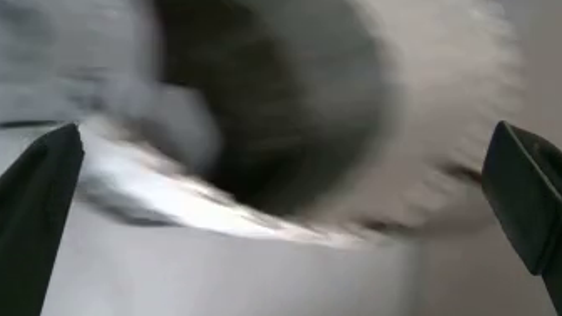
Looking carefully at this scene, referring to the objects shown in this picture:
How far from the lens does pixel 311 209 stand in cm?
60.3

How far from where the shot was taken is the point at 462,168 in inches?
21.17

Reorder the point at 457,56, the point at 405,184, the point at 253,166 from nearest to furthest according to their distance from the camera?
the point at 405,184, the point at 457,56, the point at 253,166

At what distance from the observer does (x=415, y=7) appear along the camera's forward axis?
0.671 m

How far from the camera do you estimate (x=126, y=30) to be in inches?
11.32

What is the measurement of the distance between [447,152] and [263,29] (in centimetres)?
35.1

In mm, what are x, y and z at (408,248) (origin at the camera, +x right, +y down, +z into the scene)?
(270, 192, 1178)

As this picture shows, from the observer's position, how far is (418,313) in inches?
44.84

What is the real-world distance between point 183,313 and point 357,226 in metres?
0.472

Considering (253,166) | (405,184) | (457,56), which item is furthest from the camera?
(253,166)

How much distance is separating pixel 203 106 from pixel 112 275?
0.977 ft

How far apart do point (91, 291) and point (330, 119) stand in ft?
1.405

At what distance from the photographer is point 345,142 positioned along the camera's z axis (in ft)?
2.468

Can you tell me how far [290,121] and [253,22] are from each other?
0.532 ft

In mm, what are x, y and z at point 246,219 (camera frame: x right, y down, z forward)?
(-26, 46, 404)

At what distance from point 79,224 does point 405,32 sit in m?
0.520

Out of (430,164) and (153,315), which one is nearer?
(430,164)

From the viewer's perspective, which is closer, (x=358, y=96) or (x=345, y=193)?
(x=345, y=193)

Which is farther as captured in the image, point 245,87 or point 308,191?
point 245,87

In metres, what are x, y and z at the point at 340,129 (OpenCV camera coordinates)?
(0.083, -0.041, 0.783)

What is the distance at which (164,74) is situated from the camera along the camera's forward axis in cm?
83.0

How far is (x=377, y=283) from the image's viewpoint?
3.671 ft

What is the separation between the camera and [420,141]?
2.096 ft
